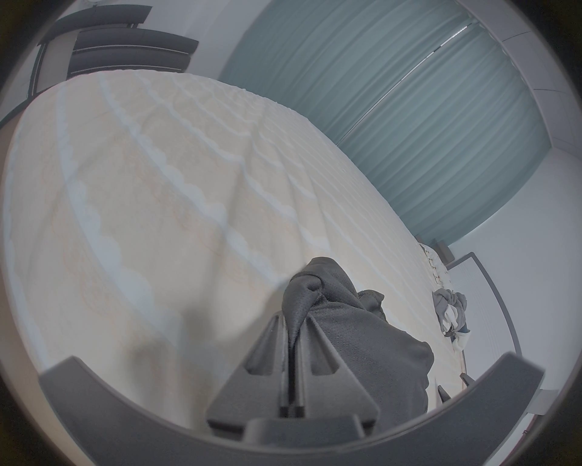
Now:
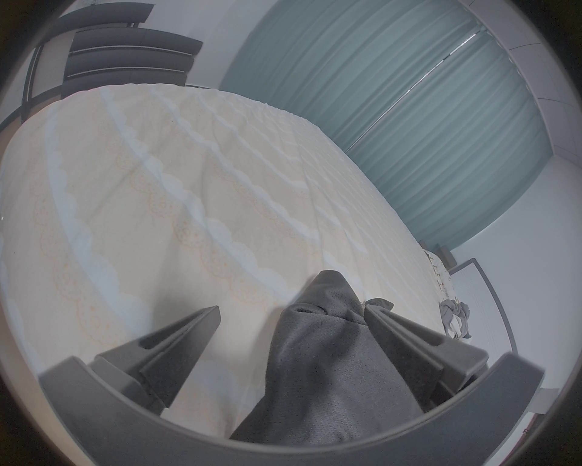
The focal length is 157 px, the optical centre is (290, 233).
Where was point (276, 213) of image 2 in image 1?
[202, 144]
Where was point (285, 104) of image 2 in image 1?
[278, 97]
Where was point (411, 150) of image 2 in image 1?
[405, 140]
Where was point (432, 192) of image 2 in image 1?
[427, 184]
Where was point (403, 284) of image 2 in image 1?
[376, 253]
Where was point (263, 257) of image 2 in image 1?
[171, 162]
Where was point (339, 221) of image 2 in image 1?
[285, 169]
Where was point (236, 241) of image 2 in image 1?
[153, 151]
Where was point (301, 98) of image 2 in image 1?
[294, 91]
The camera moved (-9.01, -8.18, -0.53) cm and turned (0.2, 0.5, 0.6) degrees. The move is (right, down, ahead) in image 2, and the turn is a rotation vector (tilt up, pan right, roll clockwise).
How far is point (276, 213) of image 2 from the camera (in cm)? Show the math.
Same point in image 1: (202, 144)
Lens distortion: too large to triangulate
Depth by eye ≈ 15.9 cm
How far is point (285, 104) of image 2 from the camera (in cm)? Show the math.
Same point in image 1: (278, 97)
Lens distortion: too large to triangulate
Depth by eye ≈ 128.3 cm
